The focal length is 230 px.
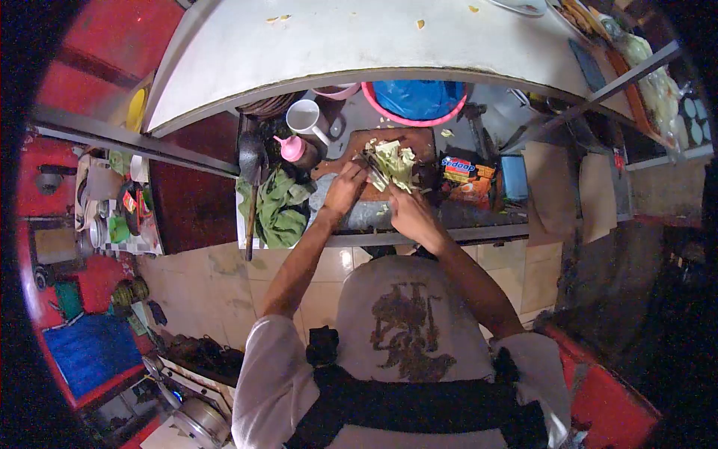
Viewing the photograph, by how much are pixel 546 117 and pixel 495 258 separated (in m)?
1.135

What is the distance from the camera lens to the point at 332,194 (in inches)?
18.80

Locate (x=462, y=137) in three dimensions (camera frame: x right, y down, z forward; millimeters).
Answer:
(236, -201, 524)

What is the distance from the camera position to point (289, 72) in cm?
21.6

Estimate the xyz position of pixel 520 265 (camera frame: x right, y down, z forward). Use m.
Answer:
(1.077, 0.343, 1.355)

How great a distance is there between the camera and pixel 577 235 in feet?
1.711

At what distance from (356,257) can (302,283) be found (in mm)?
926

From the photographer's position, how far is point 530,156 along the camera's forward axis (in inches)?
19.73

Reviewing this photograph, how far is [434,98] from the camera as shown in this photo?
1.448 ft

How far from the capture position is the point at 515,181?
51.0cm

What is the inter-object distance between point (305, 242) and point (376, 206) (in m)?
0.188

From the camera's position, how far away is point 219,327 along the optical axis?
58.47 inches

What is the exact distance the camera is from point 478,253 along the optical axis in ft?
4.536

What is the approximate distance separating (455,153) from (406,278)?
1.043 ft

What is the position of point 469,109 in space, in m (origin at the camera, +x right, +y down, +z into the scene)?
(0.270, -0.287, 0.528)

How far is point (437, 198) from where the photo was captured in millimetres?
525
